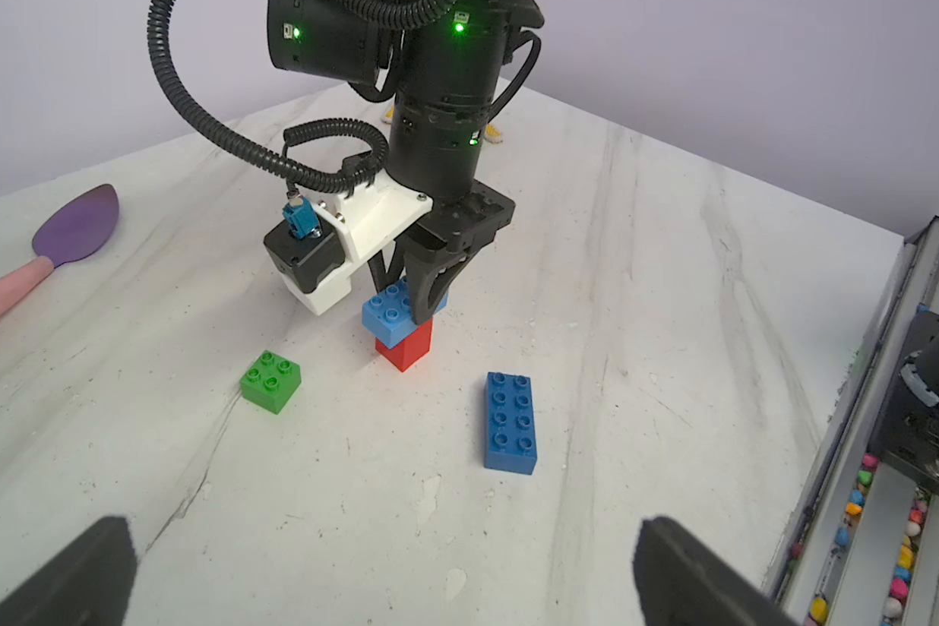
> What is the current distance between the fingertips and the lego at (507, 390)?
About 302 mm from the lego at (507, 390).
